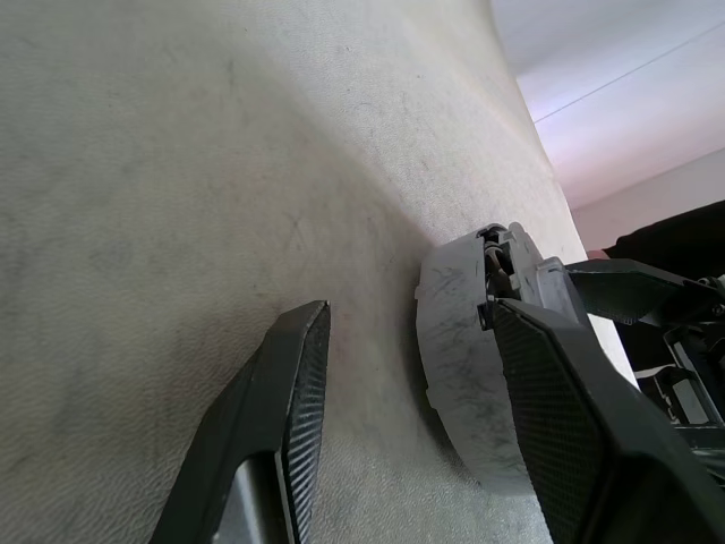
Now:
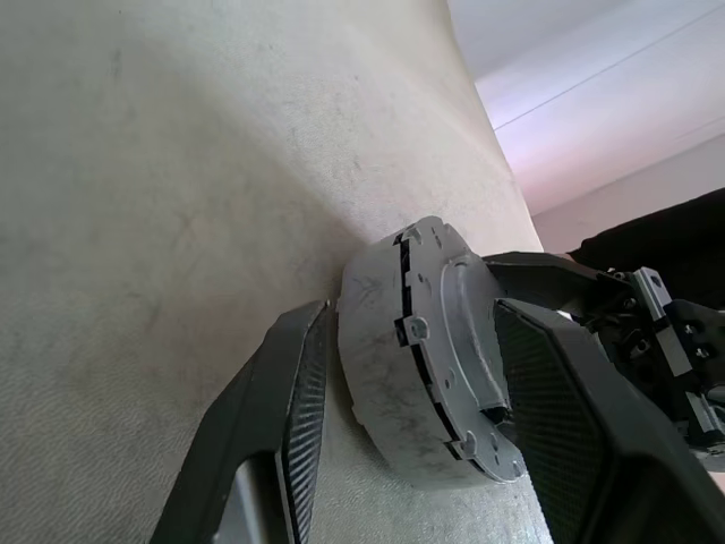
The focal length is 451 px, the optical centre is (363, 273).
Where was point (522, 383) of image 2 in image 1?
on the gripper
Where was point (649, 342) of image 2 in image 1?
out of view
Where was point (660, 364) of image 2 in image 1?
out of view
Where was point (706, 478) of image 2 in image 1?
on the gripper
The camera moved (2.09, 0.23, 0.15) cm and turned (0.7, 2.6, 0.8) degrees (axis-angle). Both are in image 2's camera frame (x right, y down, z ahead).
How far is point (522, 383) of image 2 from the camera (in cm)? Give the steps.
Same point in image 1: it moves with the camera, so can't triangulate
Depth: about 8.8 cm
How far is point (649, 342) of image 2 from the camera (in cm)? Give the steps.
Same point in image 1: out of view, so can't triangulate
Depth: about 16.4 cm
